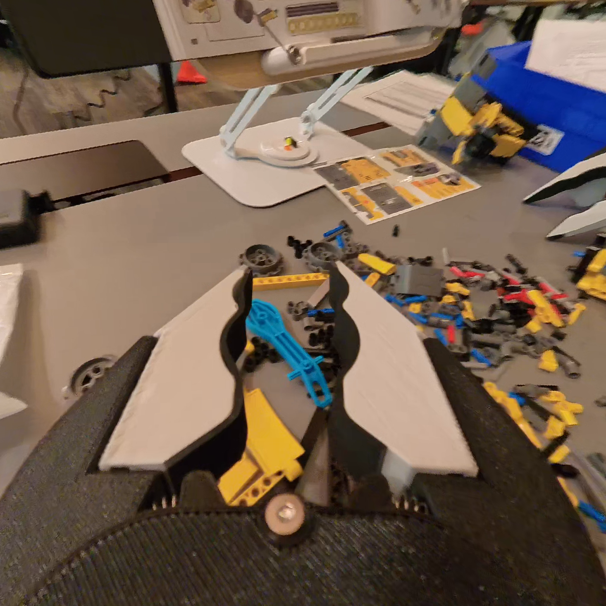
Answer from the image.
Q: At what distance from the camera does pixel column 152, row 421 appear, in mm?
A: Estimated at 69 millimetres.
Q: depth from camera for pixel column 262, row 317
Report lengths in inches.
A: About 9.7 inches from the camera.
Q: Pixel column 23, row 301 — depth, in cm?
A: Its depth is about 24.2 centimetres.
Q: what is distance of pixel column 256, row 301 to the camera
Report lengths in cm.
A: It's about 26.0 centimetres away.
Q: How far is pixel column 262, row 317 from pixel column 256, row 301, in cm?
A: 2.0 centimetres
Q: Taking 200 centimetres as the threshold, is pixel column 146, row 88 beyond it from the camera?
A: yes
